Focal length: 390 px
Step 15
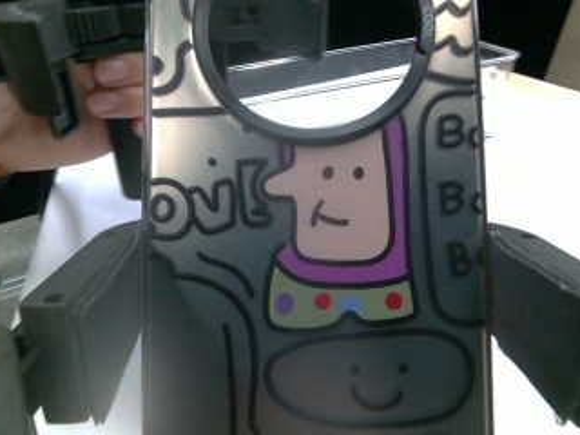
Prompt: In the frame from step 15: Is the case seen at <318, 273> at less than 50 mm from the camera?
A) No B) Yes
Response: A)

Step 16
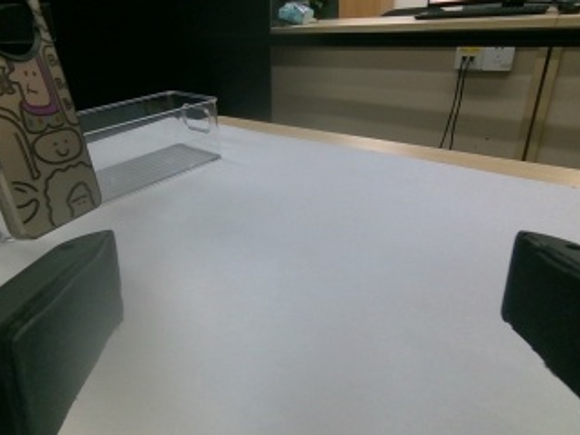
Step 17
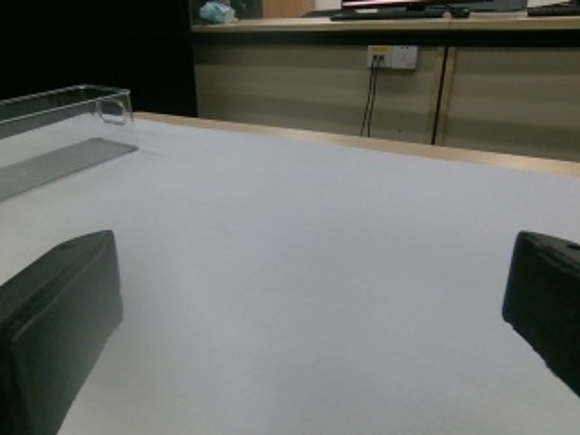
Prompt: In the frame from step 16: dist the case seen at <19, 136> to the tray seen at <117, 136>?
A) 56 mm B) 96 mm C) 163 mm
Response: C)

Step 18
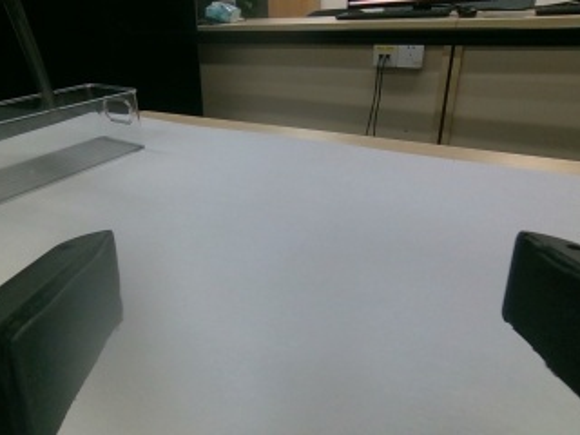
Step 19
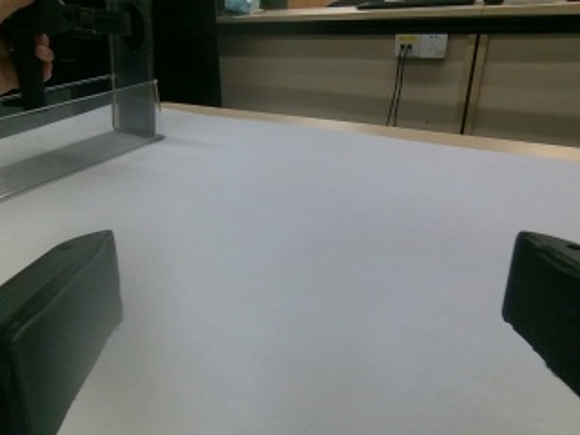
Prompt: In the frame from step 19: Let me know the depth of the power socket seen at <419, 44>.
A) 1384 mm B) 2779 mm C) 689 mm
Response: A)

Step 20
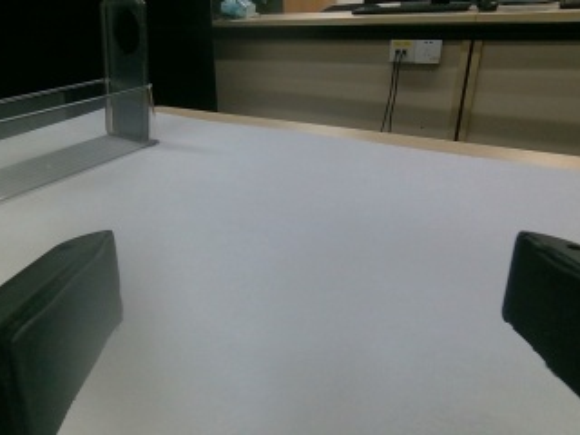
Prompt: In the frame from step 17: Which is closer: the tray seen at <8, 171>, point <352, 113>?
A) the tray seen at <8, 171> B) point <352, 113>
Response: A)

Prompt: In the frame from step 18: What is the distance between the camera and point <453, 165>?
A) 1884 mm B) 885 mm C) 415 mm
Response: C)

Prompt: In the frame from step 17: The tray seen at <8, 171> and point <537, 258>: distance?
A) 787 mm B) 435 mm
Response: B)

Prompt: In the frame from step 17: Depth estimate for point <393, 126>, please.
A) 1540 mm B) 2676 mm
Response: A)

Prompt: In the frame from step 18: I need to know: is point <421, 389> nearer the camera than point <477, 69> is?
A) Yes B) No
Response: A)

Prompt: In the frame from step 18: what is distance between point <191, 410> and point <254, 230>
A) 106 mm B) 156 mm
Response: B)

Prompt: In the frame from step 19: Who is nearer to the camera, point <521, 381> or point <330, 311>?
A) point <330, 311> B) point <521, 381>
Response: B)

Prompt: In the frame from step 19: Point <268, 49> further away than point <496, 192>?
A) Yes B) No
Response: A)

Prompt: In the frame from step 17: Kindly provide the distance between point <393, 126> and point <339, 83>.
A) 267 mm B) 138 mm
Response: A)

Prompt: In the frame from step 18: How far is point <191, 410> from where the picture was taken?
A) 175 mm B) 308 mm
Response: A)

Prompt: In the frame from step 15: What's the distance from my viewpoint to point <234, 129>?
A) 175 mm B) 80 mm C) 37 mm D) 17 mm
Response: B)

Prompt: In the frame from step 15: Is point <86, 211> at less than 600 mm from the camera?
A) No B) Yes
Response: B)

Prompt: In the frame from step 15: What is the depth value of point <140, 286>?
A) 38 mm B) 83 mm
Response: B)

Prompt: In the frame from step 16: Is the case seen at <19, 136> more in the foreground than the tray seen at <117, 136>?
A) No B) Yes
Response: B)

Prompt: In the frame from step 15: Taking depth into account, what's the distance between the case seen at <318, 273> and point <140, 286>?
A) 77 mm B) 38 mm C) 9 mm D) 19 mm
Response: B)

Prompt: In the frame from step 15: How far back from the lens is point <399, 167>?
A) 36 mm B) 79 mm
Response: B)

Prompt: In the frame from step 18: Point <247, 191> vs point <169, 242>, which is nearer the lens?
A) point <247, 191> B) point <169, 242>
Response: B)

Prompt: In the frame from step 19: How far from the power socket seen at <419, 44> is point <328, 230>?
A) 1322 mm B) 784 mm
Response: A)

